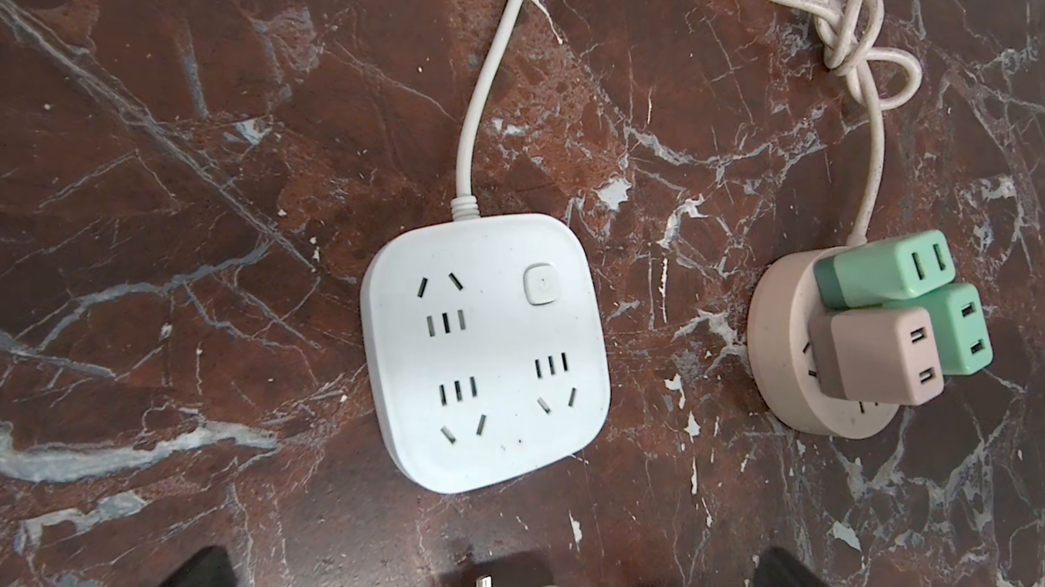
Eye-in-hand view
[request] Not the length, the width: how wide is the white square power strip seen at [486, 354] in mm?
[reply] 99 mm.
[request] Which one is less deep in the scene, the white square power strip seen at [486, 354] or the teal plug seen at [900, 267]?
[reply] The white square power strip.
